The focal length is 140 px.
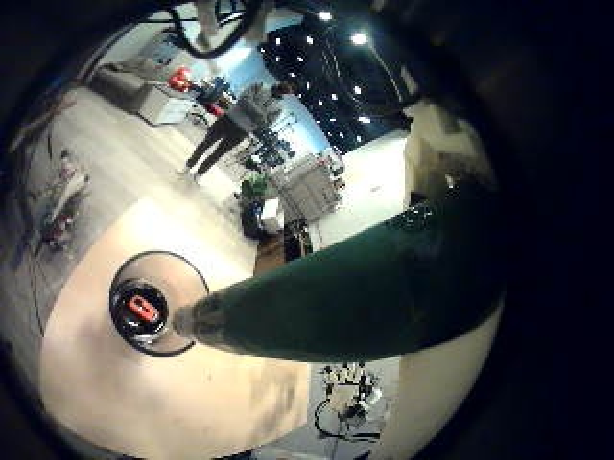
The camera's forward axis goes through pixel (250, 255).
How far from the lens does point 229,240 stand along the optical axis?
1.788 m

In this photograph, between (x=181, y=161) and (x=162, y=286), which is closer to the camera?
(x=162, y=286)

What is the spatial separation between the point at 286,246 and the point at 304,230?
0.366 meters

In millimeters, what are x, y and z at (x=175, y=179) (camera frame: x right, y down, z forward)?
(-872, -889, 1437)

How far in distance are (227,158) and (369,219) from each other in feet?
9.451

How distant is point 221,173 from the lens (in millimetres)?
2265

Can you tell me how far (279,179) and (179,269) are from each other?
79.93 inches

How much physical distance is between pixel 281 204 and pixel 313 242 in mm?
755

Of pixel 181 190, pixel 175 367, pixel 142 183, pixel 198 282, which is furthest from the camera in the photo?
pixel 181 190

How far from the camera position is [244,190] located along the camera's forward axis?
1.694 meters

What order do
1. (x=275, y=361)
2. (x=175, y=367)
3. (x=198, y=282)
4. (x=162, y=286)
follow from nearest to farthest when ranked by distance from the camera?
(x=198, y=282)
(x=162, y=286)
(x=175, y=367)
(x=275, y=361)

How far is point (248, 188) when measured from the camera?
5.469 ft

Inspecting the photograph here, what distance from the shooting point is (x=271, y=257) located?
1841 mm

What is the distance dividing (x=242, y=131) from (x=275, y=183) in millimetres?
847

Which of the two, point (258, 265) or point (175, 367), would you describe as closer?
point (175, 367)

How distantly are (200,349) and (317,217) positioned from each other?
7.935 feet

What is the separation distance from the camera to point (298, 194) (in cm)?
194.4

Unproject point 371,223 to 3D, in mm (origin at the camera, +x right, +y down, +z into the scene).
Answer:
(1539, -406, 1461)

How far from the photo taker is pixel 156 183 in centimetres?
121.7

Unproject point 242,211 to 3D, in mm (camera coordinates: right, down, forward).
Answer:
(-119, -681, 2193)

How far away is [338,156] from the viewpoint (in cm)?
150.5

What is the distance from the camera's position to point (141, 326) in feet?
0.692

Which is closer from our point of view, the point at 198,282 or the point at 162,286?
the point at 198,282
